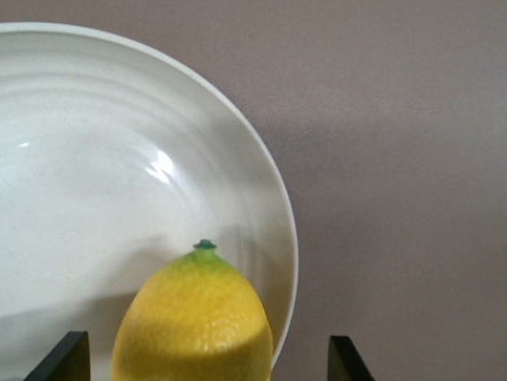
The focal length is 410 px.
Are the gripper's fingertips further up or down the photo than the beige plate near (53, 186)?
The gripper's fingertips are further down in the photo.

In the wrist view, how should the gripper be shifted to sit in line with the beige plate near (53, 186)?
You'd go 64 mm left and 68 mm up.

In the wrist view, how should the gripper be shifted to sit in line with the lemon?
You'd go 4 mm left and 14 mm up.

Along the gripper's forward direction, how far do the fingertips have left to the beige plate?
8 mm along the approach axis.

